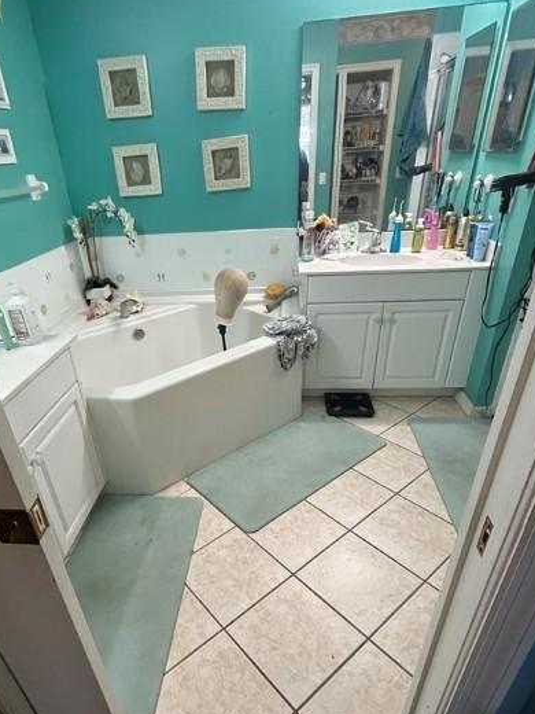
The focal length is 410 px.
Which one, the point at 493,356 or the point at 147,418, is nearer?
the point at 147,418

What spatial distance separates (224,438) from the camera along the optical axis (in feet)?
7.45

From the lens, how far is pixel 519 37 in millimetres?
2466

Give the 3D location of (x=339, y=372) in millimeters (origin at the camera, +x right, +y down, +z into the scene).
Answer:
(457, 140, 2792)

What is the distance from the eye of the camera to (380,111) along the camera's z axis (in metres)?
2.81

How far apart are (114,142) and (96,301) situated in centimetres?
98

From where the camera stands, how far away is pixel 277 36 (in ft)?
8.72

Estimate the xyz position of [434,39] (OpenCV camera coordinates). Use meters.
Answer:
(0.88, -1.67, 2.68)

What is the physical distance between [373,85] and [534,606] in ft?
9.56

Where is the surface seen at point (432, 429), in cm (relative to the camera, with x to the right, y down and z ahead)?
(98, 47, 256)

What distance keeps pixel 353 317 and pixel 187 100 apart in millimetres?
1637

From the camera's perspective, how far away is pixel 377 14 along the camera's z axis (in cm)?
263

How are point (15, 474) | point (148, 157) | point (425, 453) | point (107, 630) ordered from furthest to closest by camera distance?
point (148, 157) → point (425, 453) → point (107, 630) → point (15, 474)

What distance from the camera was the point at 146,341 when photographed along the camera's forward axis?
2.69 m

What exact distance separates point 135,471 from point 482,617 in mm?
1734

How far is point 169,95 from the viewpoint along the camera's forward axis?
2.70 meters

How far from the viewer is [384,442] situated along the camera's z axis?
2434 millimetres

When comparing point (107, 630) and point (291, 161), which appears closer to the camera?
point (107, 630)

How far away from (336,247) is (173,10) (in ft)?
5.19

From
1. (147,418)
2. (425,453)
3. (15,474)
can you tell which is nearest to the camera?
(15,474)

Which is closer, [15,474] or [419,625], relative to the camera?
[15,474]

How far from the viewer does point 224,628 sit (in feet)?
4.48

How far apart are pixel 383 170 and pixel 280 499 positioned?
7.15 ft
